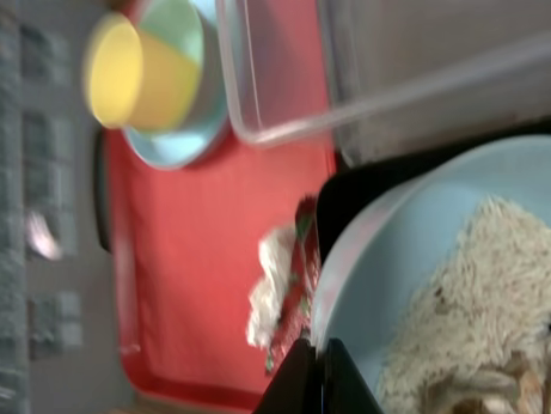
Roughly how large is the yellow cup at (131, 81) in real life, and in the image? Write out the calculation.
Actual span ≈ 9.4 cm
Endpoints: (87, 53), (185, 116)
Span in pixels = √((185 − 87)² + (116 − 53)²) = 117 px
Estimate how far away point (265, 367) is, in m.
0.31
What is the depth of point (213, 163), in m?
0.36
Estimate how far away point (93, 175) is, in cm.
43.0
